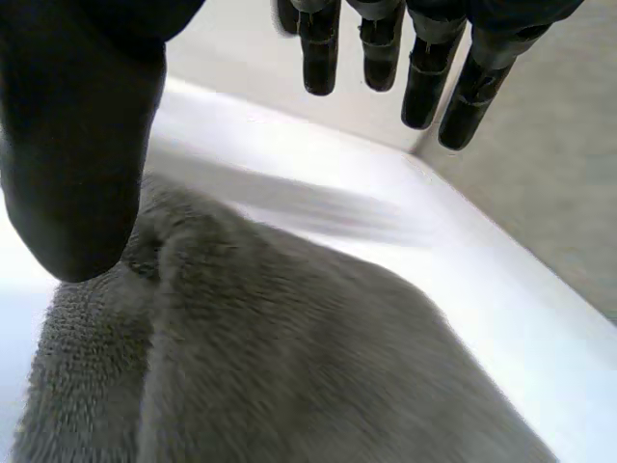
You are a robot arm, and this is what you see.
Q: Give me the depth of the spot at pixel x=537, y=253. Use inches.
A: Roughly 26.2 inches from the viewpoint.
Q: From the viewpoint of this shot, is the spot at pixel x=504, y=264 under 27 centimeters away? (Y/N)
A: N
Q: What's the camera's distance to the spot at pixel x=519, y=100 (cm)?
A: I'd estimate 72.8 centimeters.
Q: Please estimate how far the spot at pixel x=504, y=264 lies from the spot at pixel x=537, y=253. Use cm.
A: Roughly 12.0 centimeters in a straight line.
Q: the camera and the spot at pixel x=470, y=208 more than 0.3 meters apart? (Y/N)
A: Y
